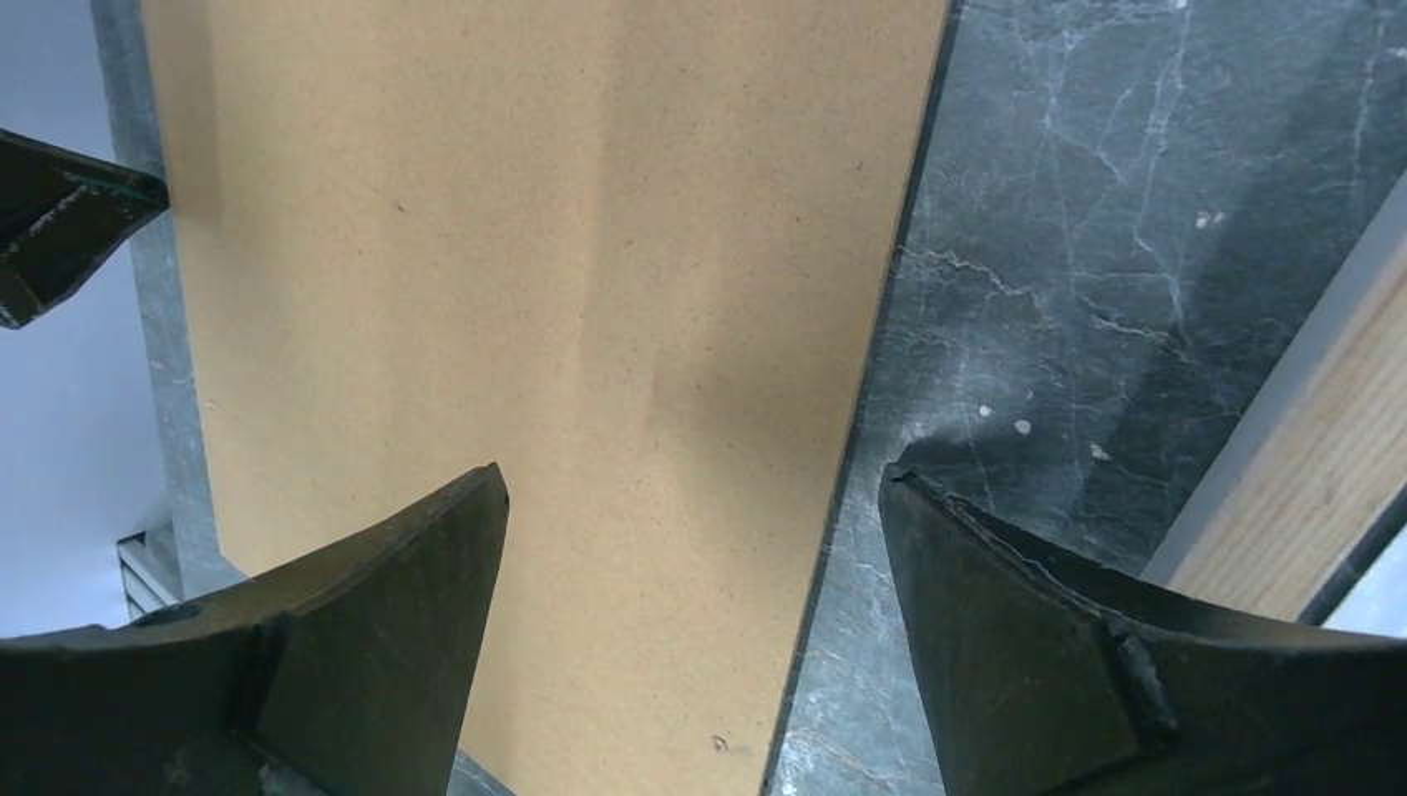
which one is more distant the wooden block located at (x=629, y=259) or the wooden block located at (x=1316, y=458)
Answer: The wooden block located at (x=629, y=259)
